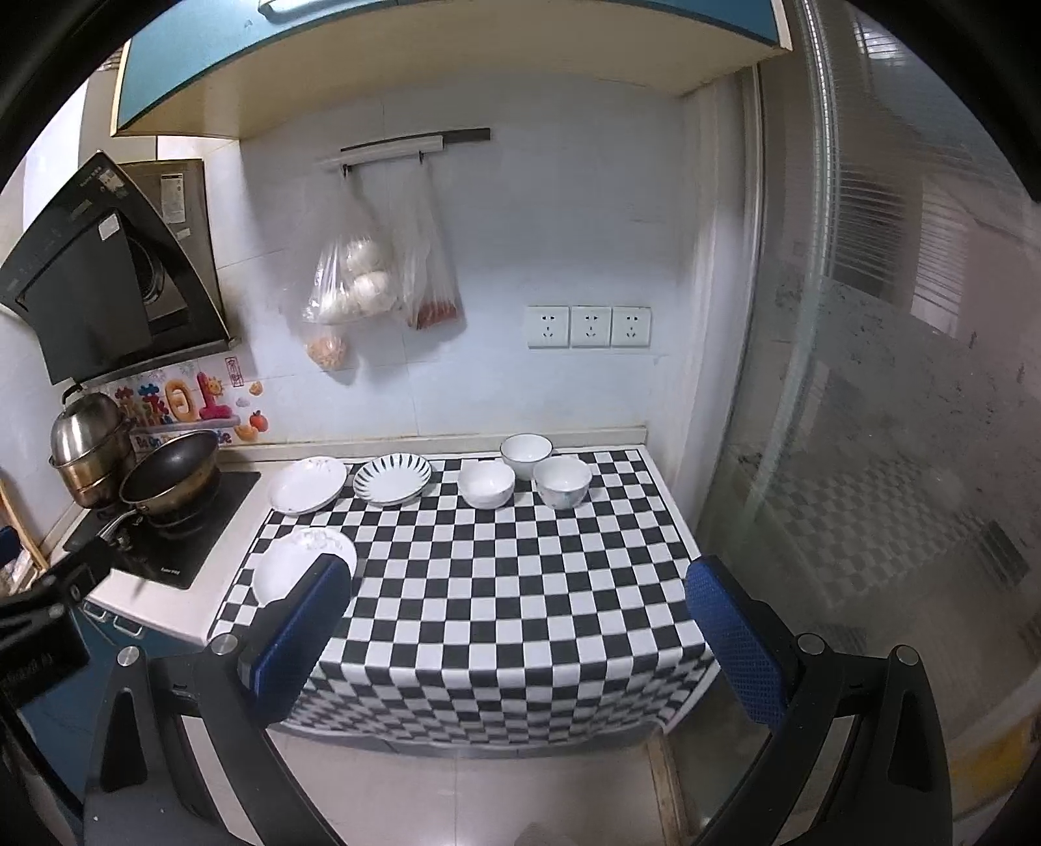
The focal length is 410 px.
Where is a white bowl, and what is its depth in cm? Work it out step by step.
Pixel: (561, 477)
Opposite edges: (534, 482), (590, 482)
Apparent size = 590 − 534 = 56 px
Actual size ≈ 11.7 cm
Distance from the camera = focal length × actual size / apparent size = 410 × 11.7 / 56 = 85.7 cm
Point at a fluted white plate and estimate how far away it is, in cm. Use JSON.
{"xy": [395, 477], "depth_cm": 88.0}
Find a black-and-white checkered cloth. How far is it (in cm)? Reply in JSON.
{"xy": [522, 624], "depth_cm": 55.5}
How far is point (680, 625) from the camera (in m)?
0.534
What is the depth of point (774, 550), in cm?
57.9
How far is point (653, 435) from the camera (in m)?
0.955
